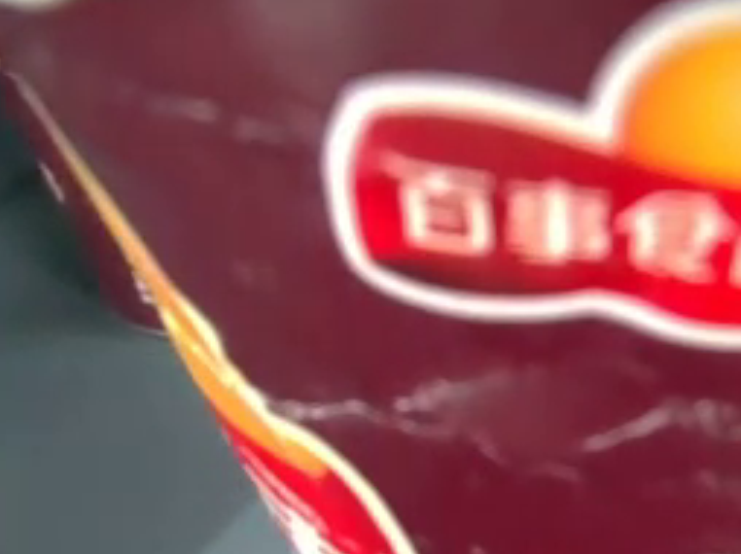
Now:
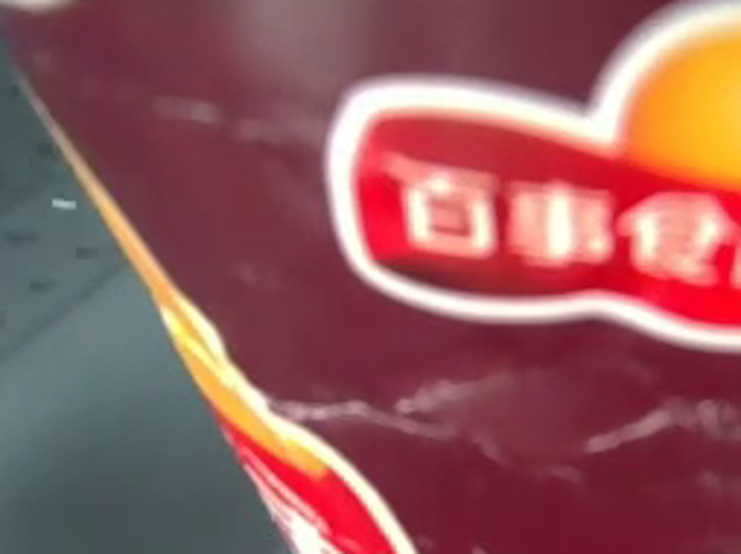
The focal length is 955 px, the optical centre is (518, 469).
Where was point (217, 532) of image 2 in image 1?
[191, 465]
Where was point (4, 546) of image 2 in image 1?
out of view
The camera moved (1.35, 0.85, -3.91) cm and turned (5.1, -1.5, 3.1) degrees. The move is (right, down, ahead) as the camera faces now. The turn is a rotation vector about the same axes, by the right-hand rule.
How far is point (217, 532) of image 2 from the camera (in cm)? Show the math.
In image 1: (191, 465)
Lens distortion: small
Corrected for the turn = (191, 465) rotated by (-5.1, 1.5, -3.1) degrees = (220, 567)
Shift in y = 567 - 532 = 35 px
Pixels from centre = 567 - 469 = 98 px
Depth = (focal length * move down - pixels from centre * move ahead) / shift = (955 * 0.85 - 98 * (-3.91)) / 35 = (811.75 - (-383.18)) / 35 = 1194.93 / 35 = 34.1 cm
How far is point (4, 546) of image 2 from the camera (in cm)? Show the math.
In image 1: out of view, so can't triangulate
Estimated depth: about 33.3 cm
